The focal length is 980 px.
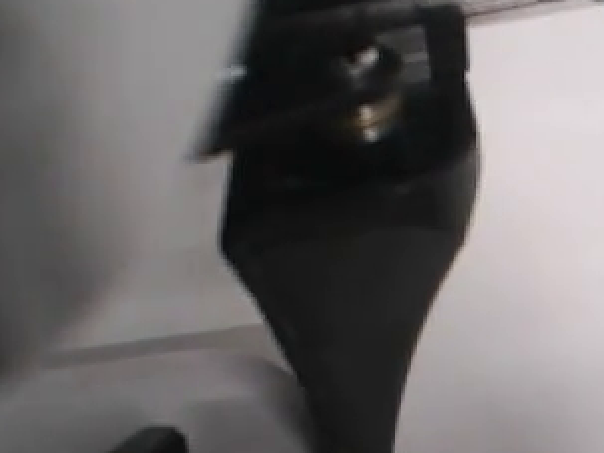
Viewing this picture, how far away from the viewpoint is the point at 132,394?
5.18 inches

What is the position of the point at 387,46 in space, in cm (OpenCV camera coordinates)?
(0.8, -1.6, 8.9)

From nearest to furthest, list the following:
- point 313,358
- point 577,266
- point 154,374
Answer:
point 313,358
point 154,374
point 577,266

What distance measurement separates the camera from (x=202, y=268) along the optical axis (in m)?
0.16

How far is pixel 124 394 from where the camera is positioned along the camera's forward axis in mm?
132

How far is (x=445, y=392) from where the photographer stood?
0.499 ft

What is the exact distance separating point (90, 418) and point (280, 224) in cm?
5.7

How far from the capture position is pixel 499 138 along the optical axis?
0.17m

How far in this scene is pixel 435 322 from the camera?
6.19 inches

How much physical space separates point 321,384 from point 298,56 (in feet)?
0.12

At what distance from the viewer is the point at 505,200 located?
16.5 centimetres

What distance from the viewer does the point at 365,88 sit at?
8.6cm

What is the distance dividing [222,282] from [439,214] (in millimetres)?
81

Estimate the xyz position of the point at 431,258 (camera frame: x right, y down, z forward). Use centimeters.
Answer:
(1.2, 0.3, 9.0)

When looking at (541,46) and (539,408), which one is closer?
(539,408)

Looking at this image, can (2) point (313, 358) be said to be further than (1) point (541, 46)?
No

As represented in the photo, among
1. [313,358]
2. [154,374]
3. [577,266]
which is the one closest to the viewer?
[313,358]

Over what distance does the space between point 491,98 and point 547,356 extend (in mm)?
49

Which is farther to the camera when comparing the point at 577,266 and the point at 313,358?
the point at 577,266

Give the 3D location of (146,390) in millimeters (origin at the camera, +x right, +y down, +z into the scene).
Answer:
(-20, 22, 131)

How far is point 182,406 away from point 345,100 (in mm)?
59

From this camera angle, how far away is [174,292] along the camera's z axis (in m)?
0.16

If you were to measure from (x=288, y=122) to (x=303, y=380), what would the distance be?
33mm
